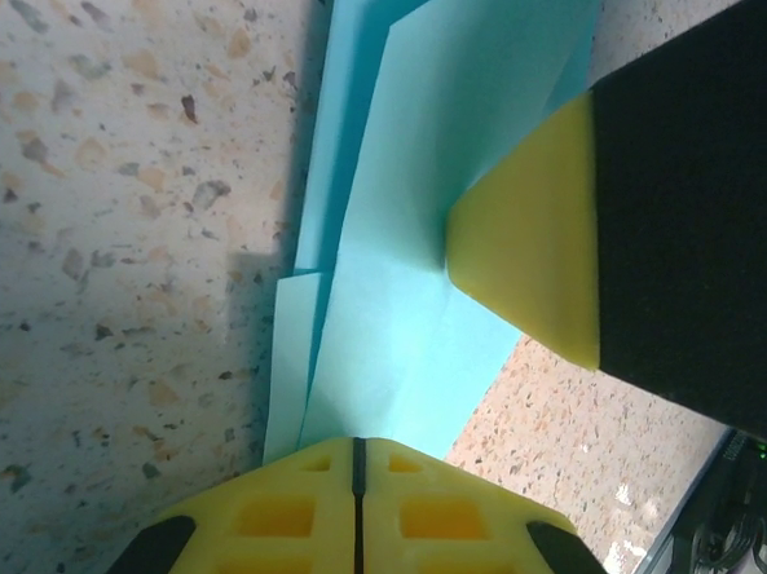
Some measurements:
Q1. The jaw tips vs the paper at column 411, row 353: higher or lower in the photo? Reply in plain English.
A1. In the photo, the jaw tips appear lower than the paper at column 411, row 353.

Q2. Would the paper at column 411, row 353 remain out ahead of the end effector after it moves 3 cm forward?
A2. No

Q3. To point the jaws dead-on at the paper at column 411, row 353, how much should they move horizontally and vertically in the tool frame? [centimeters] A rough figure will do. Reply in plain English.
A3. Approximately 1 cm to the right and 1 cm up.

